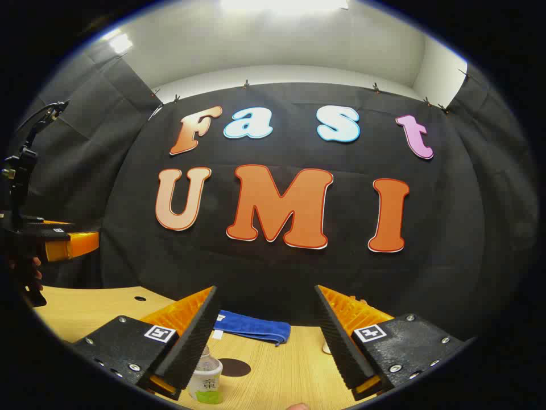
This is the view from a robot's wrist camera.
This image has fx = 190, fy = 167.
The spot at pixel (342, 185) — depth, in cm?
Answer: 57.9 centimetres
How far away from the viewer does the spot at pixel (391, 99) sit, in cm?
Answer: 68.9 centimetres
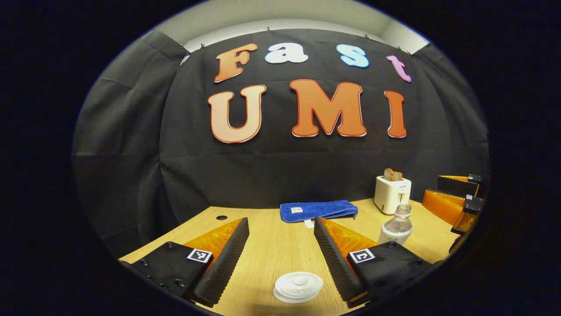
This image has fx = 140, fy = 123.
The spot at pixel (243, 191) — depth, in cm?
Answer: 68.3 centimetres
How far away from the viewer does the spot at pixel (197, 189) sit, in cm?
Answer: 66.1 centimetres
